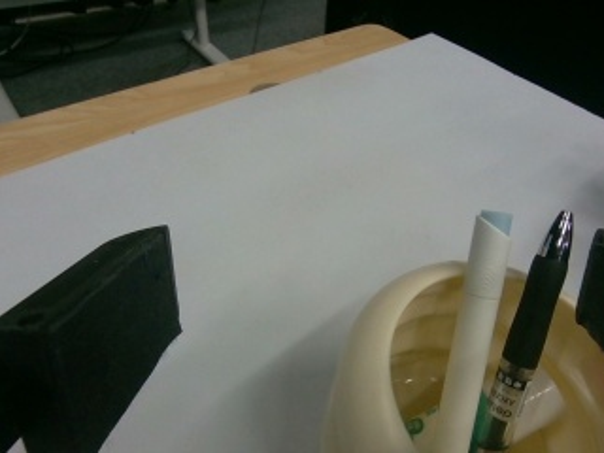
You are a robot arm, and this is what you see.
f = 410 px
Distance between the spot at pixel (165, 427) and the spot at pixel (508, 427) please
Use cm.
The distance is about 14.9 cm.
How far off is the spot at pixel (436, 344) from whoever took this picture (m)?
The depth is 0.184 m.
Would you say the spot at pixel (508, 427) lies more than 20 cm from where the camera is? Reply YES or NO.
NO
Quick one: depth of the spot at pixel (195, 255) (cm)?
The spot at pixel (195, 255) sits about 26.3 cm away.
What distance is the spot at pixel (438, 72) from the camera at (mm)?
456 mm or so.
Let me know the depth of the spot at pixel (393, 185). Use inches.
Its depth is about 12.5 in.
